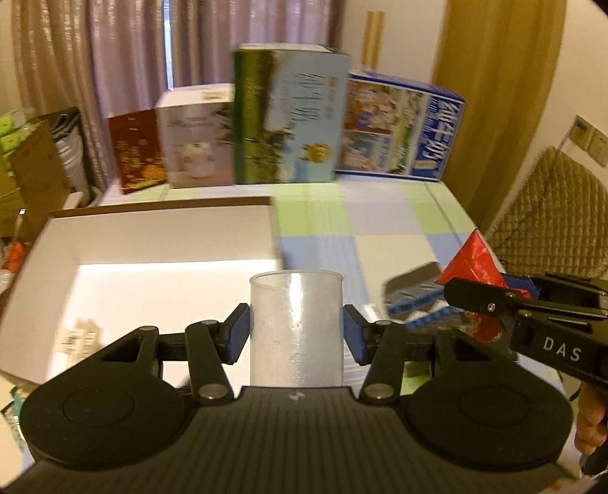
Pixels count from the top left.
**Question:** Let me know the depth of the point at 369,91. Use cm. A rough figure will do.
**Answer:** Around 48 centimeters.

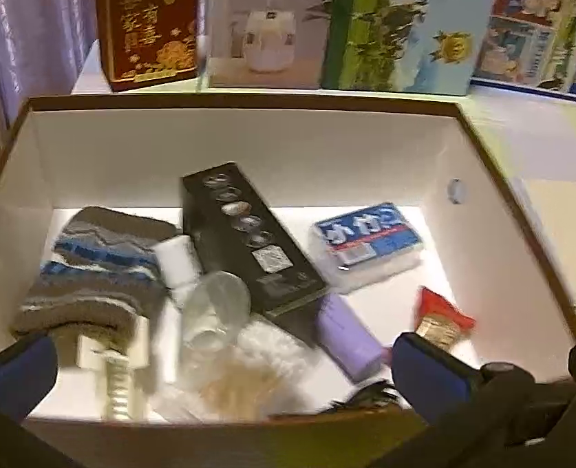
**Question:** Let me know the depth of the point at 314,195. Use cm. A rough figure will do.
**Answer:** Around 44 centimeters.

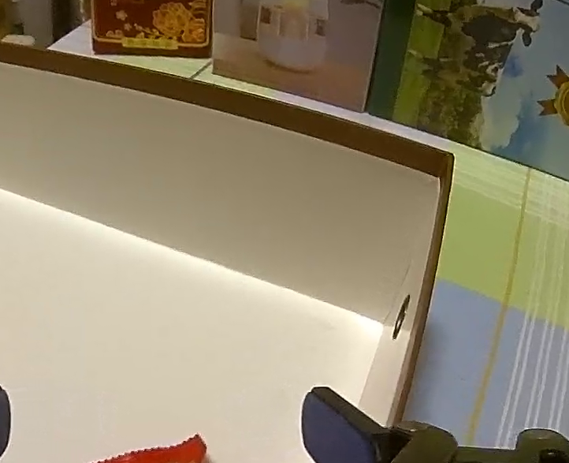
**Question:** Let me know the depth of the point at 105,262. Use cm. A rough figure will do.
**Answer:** Around 33 centimeters.

